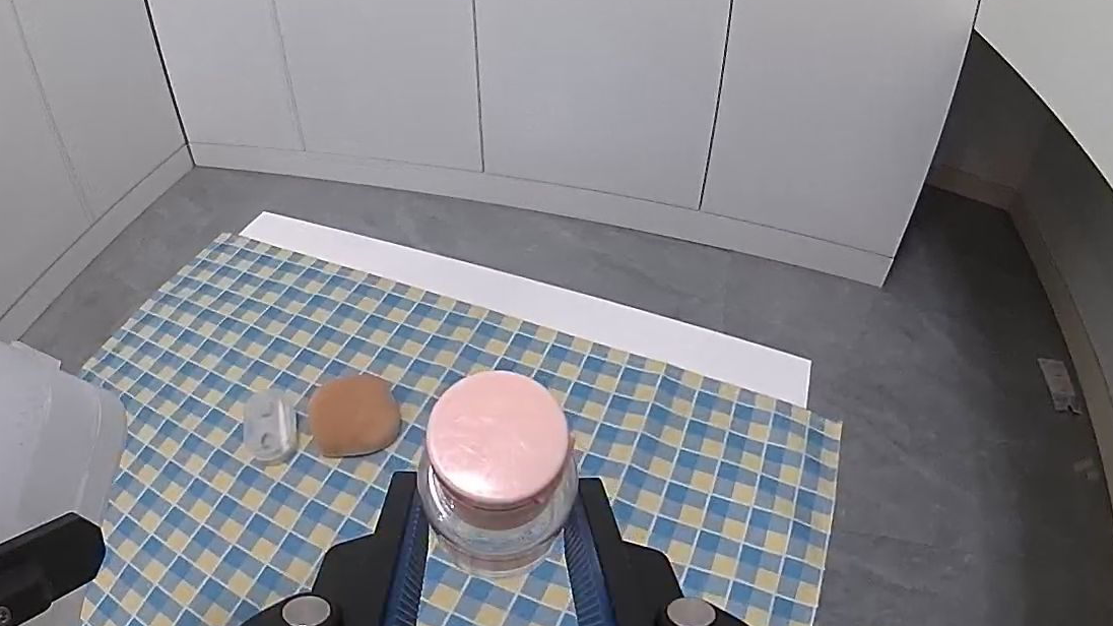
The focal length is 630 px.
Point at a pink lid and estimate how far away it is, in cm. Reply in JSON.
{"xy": [499, 437], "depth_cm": 9.2}
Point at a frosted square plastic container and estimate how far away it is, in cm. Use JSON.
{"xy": [25, 442], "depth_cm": 12.3}
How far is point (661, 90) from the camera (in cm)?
107.2
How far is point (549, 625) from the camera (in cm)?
32.7
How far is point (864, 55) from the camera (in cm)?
86.7
